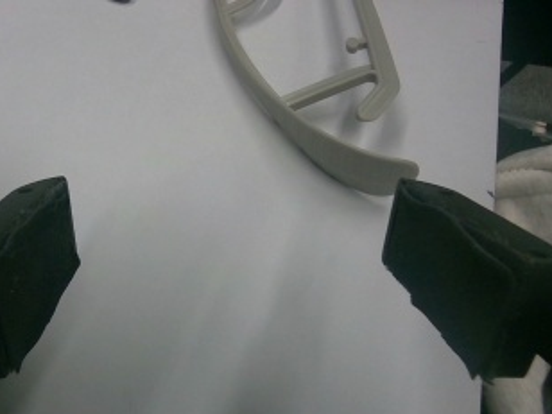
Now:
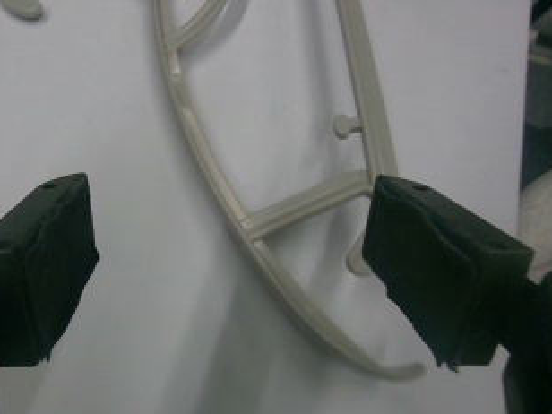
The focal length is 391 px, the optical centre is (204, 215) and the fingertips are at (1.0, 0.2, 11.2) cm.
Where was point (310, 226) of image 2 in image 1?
[331, 109]
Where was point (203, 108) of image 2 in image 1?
[246, 49]
